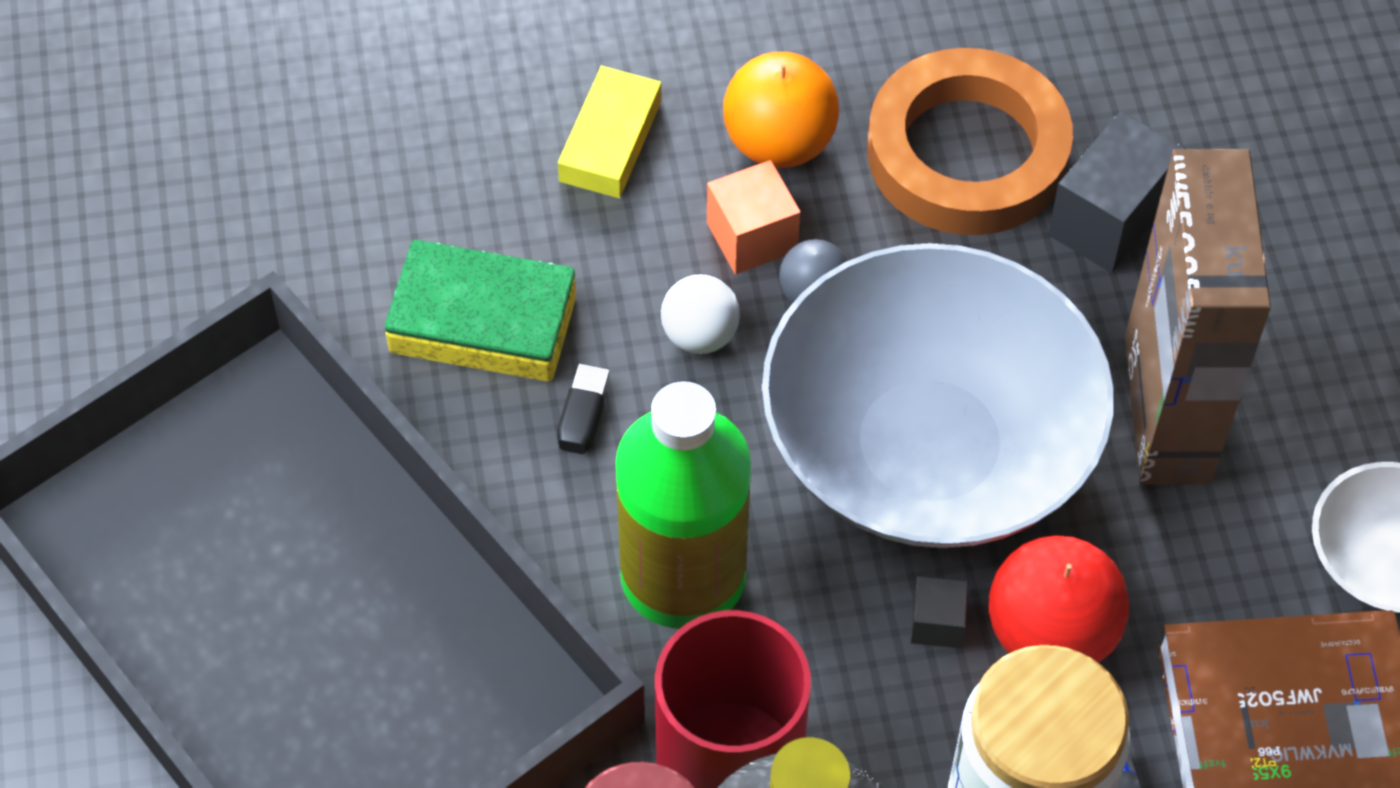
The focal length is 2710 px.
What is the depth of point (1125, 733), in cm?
121.2
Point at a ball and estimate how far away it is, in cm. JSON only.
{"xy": [700, 314], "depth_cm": 145.8}
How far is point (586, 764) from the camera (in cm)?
136.2
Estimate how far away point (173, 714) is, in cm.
137.4
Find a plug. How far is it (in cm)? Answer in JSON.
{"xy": [582, 410], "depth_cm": 145.4}
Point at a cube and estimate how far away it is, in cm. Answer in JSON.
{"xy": [939, 612], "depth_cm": 138.0}
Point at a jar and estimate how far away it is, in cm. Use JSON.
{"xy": [1043, 724], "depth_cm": 121.3}
